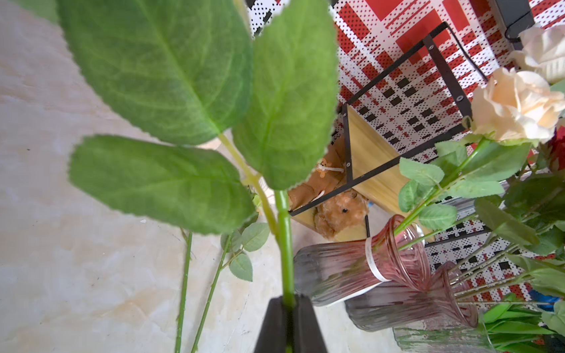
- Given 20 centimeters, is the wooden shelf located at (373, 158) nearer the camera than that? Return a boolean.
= False
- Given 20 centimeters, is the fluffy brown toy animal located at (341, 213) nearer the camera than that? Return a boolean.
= False
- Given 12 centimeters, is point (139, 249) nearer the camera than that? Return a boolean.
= False
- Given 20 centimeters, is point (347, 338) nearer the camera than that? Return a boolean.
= False
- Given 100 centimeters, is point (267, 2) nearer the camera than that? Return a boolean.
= True
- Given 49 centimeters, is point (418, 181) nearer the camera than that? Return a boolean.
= True
